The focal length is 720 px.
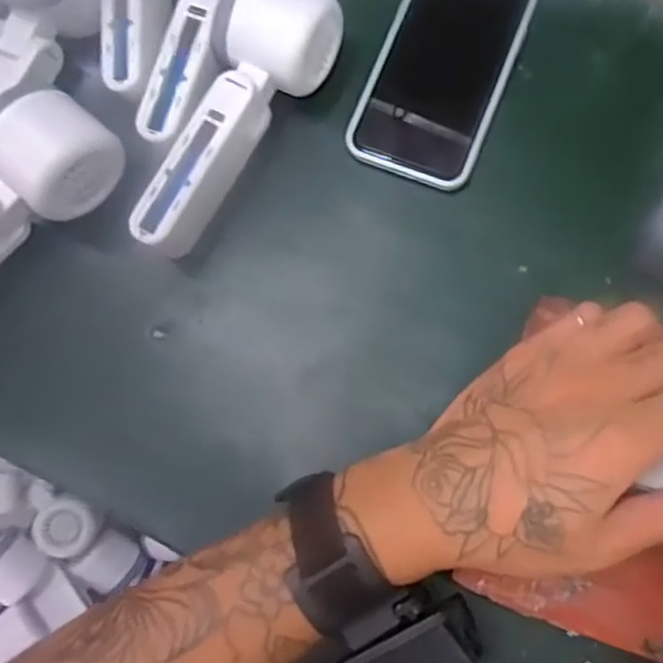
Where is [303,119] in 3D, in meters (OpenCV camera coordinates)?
(-0.015, -0.120, 0.408)

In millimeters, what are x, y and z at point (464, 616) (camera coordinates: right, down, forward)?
(59, 123, 318)

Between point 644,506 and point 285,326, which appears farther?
point 285,326

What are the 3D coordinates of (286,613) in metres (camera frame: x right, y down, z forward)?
(-0.016, 0.113, 0.304)

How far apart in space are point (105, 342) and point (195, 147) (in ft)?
0.372

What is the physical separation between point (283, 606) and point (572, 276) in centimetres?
22.1

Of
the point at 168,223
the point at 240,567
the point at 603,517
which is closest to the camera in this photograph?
the point at 603,517

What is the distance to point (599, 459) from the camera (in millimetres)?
271

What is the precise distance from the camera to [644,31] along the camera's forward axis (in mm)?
394

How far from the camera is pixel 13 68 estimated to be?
40.2cm

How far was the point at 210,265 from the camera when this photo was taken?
40.9 centimetres

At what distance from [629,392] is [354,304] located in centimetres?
16.7

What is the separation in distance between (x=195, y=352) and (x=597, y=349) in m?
0.217

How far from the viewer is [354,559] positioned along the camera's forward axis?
29.6 cm

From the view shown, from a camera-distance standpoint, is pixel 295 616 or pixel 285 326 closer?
pixel 295 616

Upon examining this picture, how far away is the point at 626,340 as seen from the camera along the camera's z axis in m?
0.299

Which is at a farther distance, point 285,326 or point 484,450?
point 285,326

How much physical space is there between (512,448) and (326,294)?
0.157 metres

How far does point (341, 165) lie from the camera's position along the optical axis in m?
0.403

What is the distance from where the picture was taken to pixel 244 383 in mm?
408

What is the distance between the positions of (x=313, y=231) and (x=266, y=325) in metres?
0.058

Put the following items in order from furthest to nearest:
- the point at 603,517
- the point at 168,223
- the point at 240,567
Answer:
the point at 168,223
the point at 240,567
the point at 603,517

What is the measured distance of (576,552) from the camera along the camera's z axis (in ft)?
0.923
